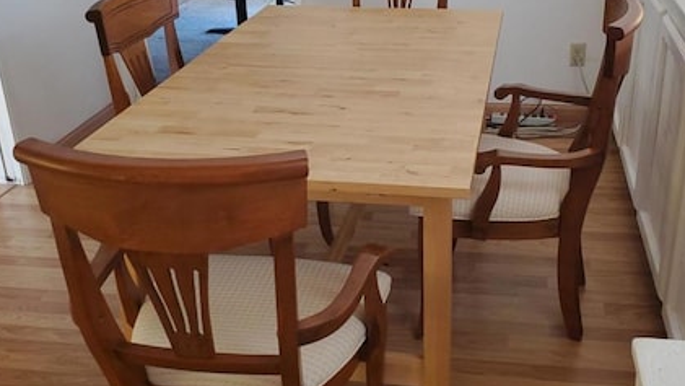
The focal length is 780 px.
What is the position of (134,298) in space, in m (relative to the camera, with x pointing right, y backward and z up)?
(-0.43, -1.66, -0.22)

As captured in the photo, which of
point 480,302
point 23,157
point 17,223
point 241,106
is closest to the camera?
point 23,157

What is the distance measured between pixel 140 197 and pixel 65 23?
2.78m

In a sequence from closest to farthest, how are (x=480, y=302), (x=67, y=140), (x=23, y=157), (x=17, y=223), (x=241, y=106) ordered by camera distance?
(x=23, y=157), (x=241, y=106), (x=480, y=302), (x=17, y=223), (x=67, y=140)

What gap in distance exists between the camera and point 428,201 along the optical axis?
1550mm

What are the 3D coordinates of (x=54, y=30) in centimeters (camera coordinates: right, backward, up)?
(-126, -352, 71)

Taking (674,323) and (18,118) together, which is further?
(18,118)

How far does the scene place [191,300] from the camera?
1247 mm

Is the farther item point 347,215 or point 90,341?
point 347,215

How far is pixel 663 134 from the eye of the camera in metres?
2.29

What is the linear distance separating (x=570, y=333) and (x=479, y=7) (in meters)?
1.96

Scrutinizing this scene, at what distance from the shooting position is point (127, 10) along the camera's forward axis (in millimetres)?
2218

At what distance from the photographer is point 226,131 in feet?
5.81

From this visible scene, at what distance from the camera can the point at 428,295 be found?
1.70 metres

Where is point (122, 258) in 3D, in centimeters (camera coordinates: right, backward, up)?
(-42, -153, -12)

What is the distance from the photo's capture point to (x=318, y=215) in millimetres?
2892

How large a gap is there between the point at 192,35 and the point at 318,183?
4.48 metres

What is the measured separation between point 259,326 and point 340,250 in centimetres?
107

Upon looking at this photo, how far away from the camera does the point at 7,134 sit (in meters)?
3.34

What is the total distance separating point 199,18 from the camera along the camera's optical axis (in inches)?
244

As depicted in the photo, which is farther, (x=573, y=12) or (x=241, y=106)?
(x=573, y=12)

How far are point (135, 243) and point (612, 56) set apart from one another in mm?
1186

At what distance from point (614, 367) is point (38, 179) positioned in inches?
61.7
